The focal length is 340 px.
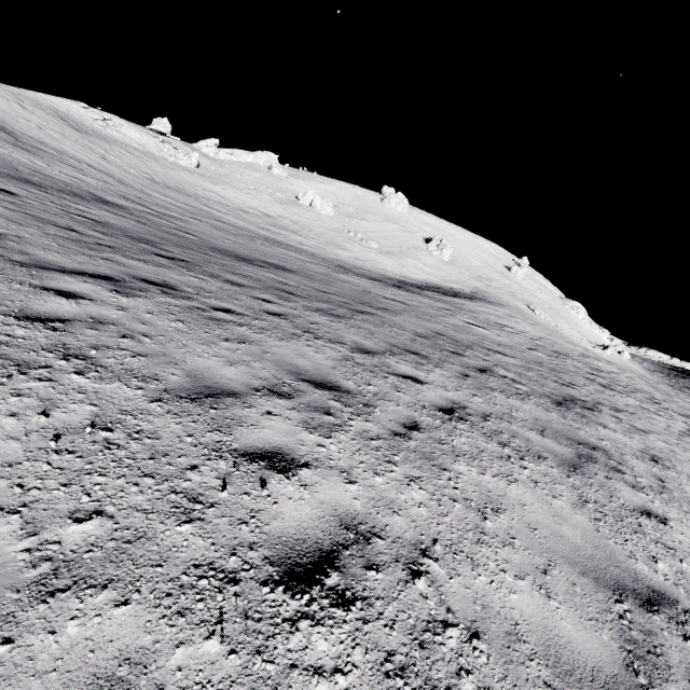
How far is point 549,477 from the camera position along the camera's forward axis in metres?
5.05

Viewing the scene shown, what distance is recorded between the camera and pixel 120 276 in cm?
642

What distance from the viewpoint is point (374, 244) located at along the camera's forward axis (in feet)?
182

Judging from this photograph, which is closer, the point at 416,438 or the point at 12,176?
the point at 416,438

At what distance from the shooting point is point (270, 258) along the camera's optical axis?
17.5m

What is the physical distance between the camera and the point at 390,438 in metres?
4.39

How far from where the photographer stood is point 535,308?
58.4 metres

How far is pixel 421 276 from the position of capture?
50500 millimetres

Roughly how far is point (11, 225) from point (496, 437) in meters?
10.3

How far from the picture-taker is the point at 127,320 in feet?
15.6

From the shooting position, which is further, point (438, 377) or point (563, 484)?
point (438, 377)

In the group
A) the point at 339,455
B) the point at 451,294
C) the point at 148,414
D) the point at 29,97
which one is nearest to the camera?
the point at 148,414

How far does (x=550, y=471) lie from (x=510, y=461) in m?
0.76

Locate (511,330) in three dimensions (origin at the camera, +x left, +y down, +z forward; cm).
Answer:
(-1058, -92, 2191)

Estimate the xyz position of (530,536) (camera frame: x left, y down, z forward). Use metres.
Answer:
(-1.96, 2.01, 3.63)

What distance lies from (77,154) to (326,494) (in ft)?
120

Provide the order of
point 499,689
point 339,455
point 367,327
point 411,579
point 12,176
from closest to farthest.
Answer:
1. point 499,689
2. point 411,579
3. point 339,455
4. point 367,327
5. point 12,176

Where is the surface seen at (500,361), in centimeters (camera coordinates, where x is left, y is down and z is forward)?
(-527, 56, 1166)

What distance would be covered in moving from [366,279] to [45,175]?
687 inches

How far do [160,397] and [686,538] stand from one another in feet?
23.9

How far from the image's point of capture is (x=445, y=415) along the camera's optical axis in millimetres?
5738

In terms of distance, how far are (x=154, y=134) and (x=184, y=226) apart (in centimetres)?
6376

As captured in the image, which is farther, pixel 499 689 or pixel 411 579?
pixel 411 579
